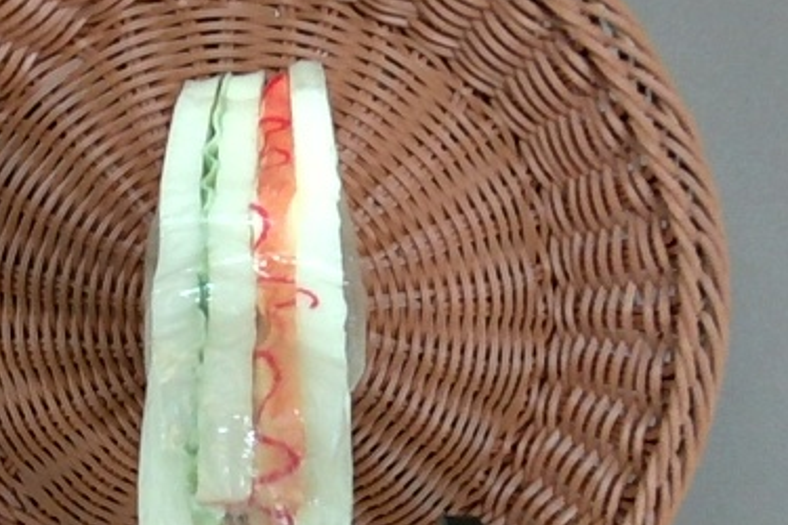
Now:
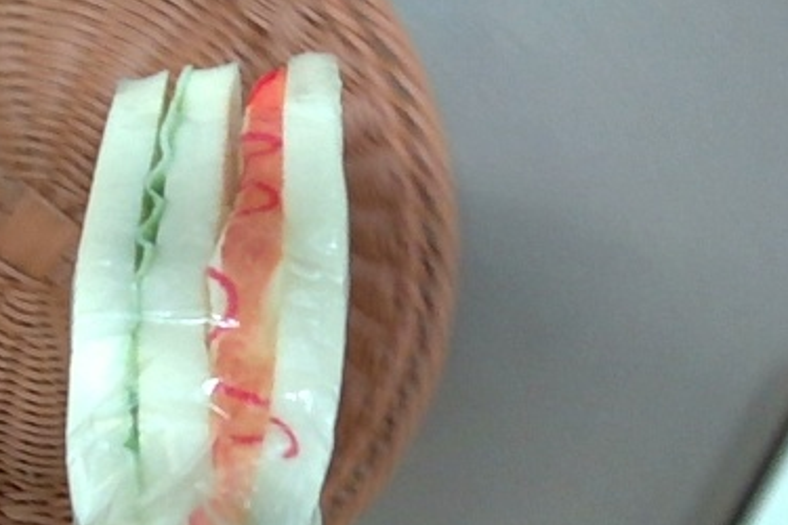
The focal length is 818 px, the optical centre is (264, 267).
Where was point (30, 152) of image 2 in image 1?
hidden
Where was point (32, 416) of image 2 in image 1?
out of view
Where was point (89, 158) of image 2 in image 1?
hidden
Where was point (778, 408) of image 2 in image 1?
out of view
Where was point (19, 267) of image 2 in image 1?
hidden
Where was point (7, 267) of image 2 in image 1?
hidden
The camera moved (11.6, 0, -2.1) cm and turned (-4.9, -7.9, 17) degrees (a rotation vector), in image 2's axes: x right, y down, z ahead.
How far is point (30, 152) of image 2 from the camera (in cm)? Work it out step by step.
In image 1: hidden, so can't triangulate
Depth ≈ 30.3 cm
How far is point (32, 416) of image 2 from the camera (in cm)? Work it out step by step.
In image 1: out of view, so can't triangulate
Depth ≈ 32.6 cm
